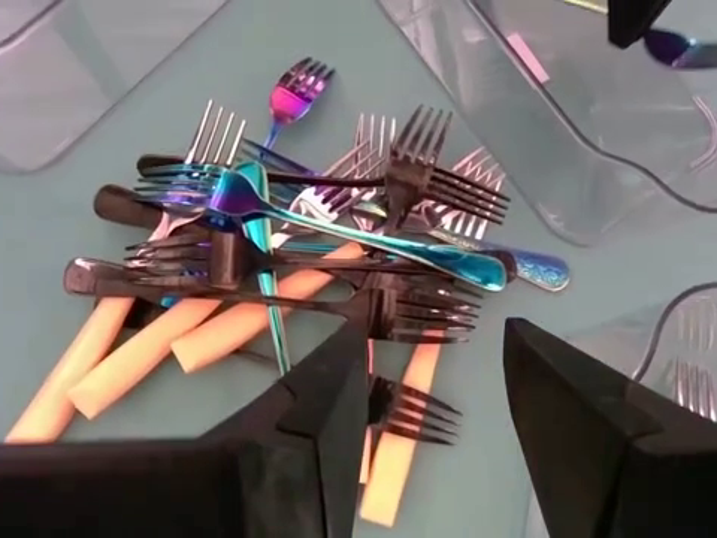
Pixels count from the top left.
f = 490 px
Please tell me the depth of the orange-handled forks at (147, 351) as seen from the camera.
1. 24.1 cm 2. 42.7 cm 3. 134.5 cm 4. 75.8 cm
1
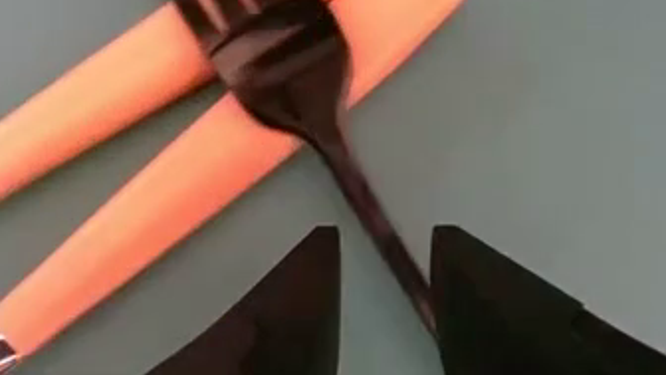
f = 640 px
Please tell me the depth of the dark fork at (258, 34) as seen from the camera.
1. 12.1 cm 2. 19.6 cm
1
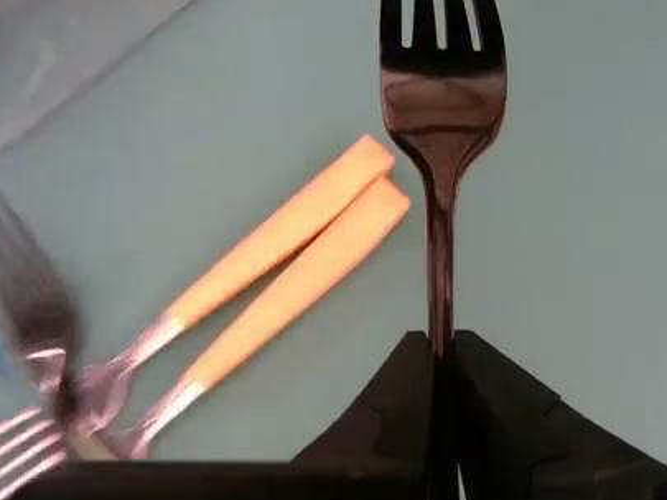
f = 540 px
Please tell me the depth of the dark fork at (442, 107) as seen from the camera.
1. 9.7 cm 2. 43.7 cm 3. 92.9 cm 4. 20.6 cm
1
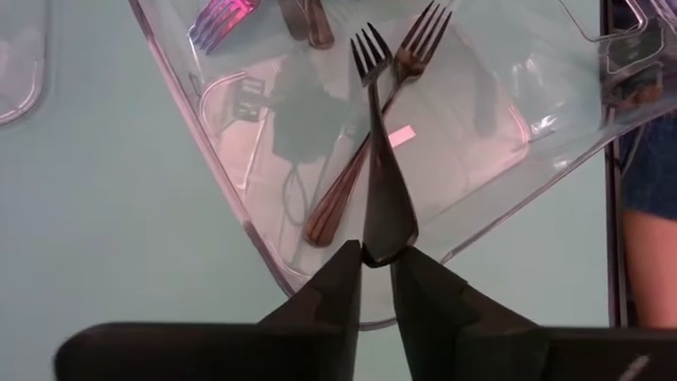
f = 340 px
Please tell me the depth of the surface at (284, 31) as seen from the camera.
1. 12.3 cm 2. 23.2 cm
2
